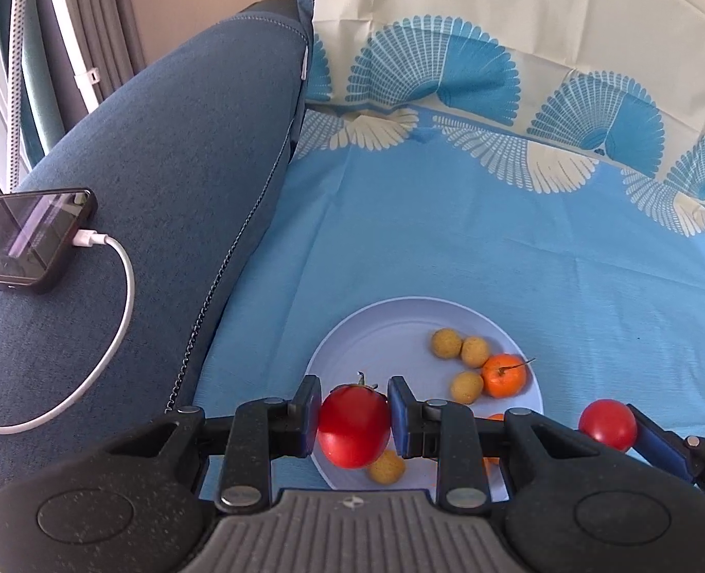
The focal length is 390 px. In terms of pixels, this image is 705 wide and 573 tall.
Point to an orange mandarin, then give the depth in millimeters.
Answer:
(504,375), 291 millimeters

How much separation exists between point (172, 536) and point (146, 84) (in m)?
0.410

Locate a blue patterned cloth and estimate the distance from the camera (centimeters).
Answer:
(521, 257), 40.9 centimeters

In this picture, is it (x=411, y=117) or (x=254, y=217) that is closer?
(x=254, y=217)

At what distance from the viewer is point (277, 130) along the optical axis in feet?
1.416

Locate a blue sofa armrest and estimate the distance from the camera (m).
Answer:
(151, 179), 0.252 m

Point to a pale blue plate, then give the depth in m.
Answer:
(367, 328), 0.330 m

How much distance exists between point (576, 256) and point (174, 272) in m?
0.436

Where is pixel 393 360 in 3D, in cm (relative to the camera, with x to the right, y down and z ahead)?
(3.5, 6.3, 32.0)

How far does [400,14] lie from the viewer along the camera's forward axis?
43.6 cm

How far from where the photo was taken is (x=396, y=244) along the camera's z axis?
16.03 inches

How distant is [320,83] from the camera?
50.8 cm

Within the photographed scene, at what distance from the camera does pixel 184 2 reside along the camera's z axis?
1.989ft

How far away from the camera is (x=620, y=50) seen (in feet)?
1.303

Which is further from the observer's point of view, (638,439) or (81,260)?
(81,260)

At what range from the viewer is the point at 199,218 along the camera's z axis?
0.292m

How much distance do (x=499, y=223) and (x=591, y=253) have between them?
13.1 cm

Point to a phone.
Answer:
(17, 237)

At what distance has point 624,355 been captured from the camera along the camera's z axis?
0.338 meters

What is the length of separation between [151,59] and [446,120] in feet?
2.387

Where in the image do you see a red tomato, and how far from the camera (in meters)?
(353, 430), 0.129 meters

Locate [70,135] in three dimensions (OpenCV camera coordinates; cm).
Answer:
(-25.7, -13.9, 25.9)

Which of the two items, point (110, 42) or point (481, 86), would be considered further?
point (110, 42)
